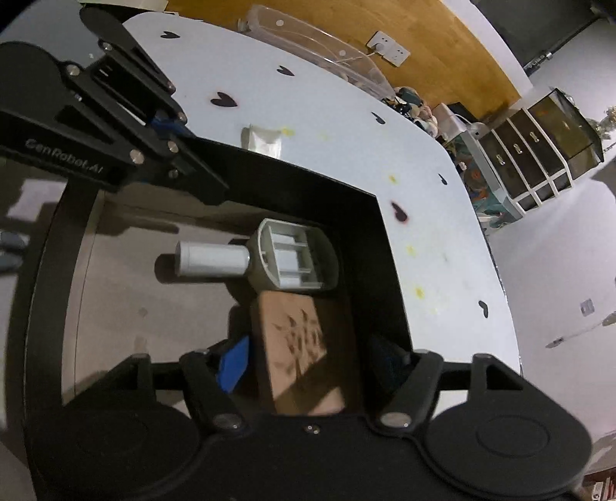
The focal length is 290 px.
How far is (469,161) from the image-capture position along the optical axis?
3.108ft

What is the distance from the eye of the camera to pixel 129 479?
32mm

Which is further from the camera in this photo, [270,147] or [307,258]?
[270,147]

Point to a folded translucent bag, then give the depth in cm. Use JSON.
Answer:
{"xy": [261, 139], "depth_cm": 24.7}

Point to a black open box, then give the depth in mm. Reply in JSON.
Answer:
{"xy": [385, 247], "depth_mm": 173}

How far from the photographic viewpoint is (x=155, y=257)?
0.158m

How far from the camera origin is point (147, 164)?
0.333 feet

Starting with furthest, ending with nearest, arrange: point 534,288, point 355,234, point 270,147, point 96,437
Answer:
point 534,288 → point 270,147 → point 355,234 → point 96,437

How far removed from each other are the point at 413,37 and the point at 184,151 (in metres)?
1.147

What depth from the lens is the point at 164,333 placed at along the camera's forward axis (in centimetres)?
14.4

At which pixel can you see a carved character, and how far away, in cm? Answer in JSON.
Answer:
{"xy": [303, 355], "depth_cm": 16.2}

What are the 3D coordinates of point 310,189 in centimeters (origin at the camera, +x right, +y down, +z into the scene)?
(-0.2, -4.9, 17.3)

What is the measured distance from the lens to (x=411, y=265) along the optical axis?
11.88 inches

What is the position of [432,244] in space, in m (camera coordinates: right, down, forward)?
(0.152, -0.029, 0.349)

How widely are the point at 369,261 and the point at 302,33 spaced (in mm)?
753

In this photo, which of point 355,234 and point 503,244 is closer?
point 355,234

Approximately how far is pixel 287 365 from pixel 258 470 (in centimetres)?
11.4

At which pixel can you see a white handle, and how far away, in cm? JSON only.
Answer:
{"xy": [213, 259], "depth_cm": 15.5}

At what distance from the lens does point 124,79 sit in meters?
0.094

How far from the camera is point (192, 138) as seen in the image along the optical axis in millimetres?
124

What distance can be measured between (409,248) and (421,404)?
271 millimetres
